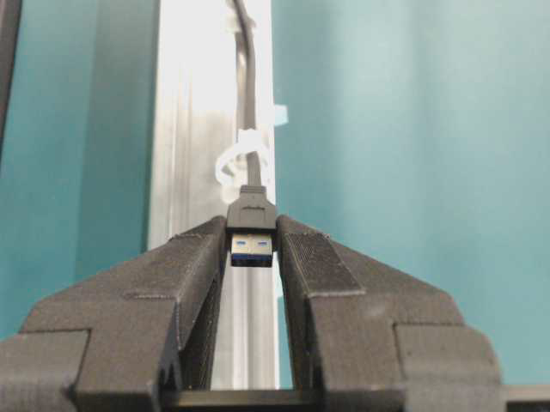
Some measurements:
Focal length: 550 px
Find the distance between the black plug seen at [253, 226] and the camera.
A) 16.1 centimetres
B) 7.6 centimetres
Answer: A)
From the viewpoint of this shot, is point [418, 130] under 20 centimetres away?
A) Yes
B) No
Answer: B)
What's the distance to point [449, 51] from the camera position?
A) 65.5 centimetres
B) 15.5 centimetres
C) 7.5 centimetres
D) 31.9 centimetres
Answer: D)
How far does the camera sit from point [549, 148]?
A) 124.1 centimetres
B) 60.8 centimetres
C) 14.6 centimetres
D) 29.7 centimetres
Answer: D)
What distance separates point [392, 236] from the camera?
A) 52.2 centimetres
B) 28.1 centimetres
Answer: B)
